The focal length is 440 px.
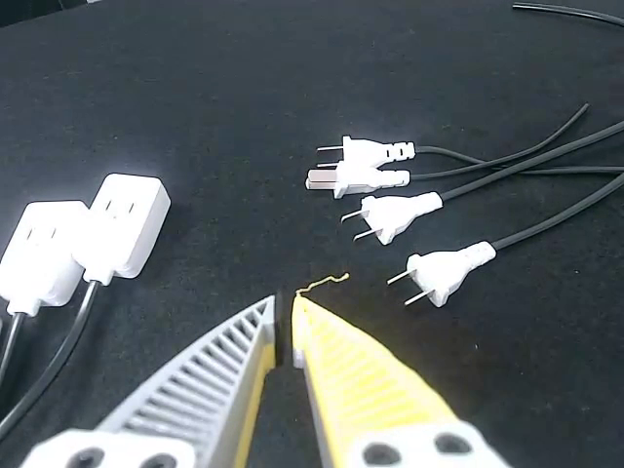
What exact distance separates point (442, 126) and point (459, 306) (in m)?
0.126

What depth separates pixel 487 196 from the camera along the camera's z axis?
0.249 metres

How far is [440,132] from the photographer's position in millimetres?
279

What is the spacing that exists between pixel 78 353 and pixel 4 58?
10.75 inches

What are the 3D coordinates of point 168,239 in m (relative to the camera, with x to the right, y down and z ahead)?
(-0.077, 0.002, 0.239)

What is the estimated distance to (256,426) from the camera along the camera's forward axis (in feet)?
0.596

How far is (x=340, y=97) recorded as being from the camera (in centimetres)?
30.2

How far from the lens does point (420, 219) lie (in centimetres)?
24.1

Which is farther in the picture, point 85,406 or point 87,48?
point 87,48

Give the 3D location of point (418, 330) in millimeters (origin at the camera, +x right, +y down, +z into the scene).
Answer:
(51, 44, 206)

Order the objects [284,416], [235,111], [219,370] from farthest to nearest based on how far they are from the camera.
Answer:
[235,111]
[284,416]
[219,370]

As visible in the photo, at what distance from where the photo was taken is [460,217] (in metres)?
0.241

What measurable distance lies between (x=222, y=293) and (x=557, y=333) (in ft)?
0.517

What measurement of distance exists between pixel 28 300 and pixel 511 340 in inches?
8.72

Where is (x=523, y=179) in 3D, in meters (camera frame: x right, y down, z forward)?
(0.123, -0.032, 0.255)

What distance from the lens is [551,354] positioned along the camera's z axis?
0.196 m

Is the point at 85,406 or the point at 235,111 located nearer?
the point at 85,406

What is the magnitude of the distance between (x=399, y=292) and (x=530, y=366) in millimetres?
64

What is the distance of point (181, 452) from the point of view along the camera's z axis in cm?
7.1

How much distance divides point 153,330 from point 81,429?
48 millimetres

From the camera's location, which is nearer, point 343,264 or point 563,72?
point 343,264

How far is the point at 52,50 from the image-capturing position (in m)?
0.347

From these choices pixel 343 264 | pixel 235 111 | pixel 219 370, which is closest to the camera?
pixel 219 370
